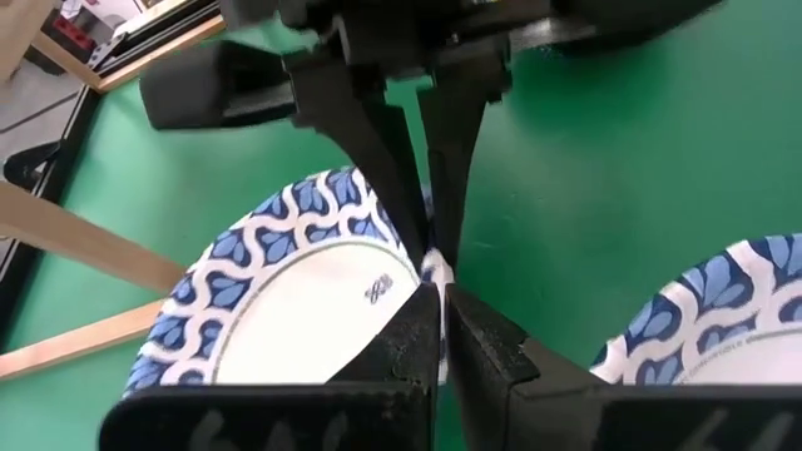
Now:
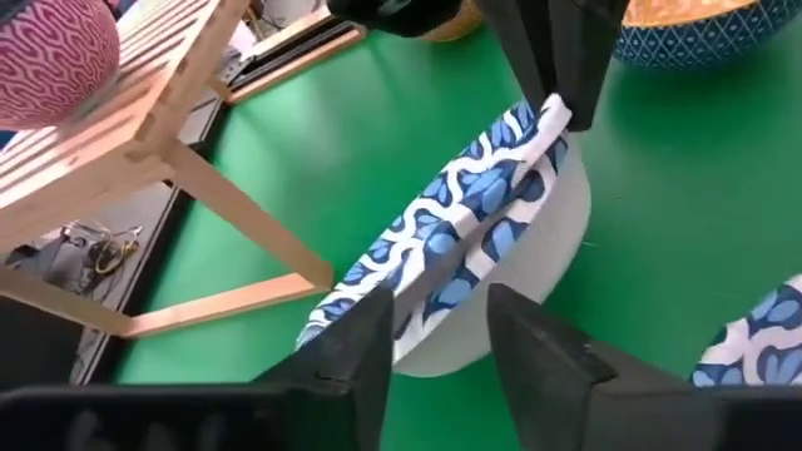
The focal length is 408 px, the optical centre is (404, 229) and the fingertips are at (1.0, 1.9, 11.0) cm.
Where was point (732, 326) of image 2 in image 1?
[612, 344]
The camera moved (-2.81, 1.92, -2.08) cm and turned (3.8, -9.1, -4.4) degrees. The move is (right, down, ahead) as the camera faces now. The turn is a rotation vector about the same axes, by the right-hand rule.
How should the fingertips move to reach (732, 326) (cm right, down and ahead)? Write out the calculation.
Match in image 1: (612, 344)
Lens distortion: small
With the camera's turn undone = (612, 344) rotated by (-3.8, 9.1, 4.4) degrees = (696, 408)
Parallax in y = 408 − 326 = 82 px
Pixels from centre = 408 − 229 = 179 px
Depth = (focal length × move down − pixels from centre × move ahead) / parallax = (408 × 1.92 − 179 × (-2.08)) / 82 = (783.36 − (-372.32)) / 82 = 1155.68 / 82 = 14.1 cm
Right of the camera ≈ 11.5 cm
Down from the camera ≈ 3.4 cm
Offset = (right, down, depth) − fingertips = (11.5, 3.4, 14.1) − (1.0, 1.9, 11.0) = (10.5, 1.5, 3.1) cm
Between the fingers? no
